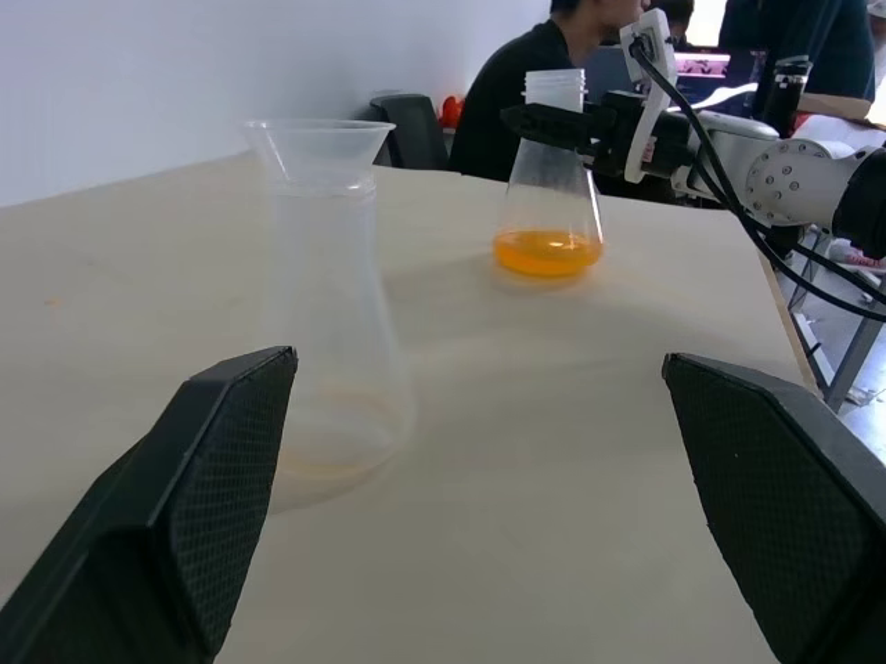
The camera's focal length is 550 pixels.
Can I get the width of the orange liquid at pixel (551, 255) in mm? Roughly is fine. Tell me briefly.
I'd put it at 36 millimetres.

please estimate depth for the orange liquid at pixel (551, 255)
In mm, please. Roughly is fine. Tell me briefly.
Roughly 415 millimetres from the viewpoint.

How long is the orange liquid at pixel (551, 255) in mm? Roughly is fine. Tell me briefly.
My estimate is 83 millimetres.

